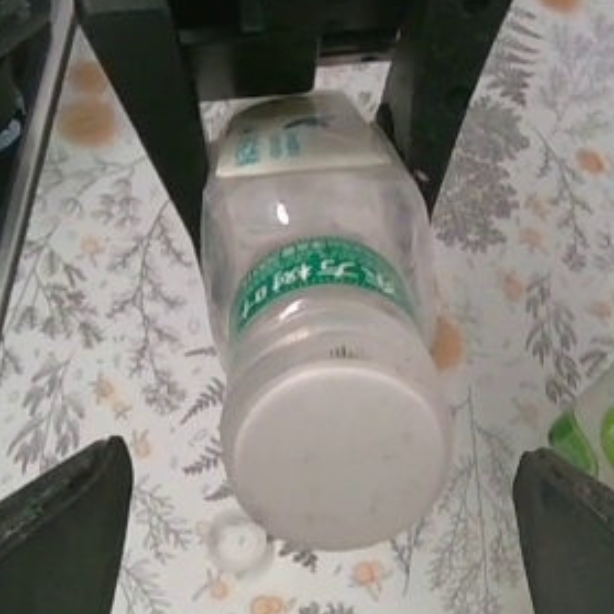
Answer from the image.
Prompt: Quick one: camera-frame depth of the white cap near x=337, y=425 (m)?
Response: 0.145 metres

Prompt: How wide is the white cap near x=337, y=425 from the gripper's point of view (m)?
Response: 0.039 metres

